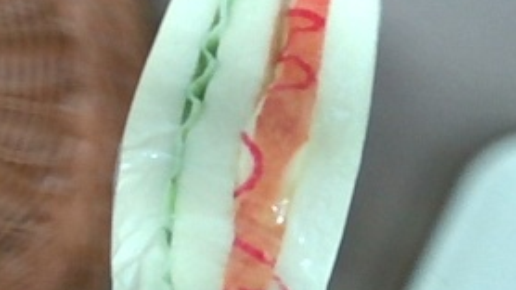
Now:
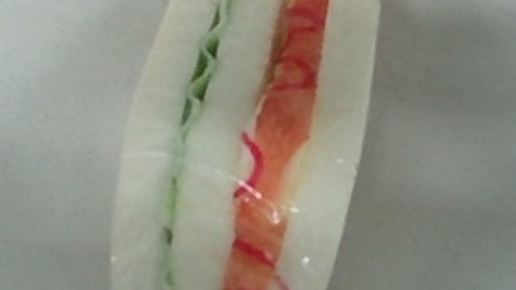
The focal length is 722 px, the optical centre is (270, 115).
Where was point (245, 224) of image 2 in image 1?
moved
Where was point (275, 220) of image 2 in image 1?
moved
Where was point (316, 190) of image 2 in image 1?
moved
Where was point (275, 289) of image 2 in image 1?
moved
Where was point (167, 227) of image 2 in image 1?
moved
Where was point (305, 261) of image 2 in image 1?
moved
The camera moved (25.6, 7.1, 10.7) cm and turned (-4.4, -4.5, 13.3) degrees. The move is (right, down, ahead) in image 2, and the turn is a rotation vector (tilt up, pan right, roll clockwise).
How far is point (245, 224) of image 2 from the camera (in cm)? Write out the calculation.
Same point in image 1: it moved, so can't triangulate
Depth by eye ≈ 13.2 cm
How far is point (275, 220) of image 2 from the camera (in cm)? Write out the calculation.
Same point in image 1: it moved, so can't triangulate
Depth by eye ≈ 13.4 cm
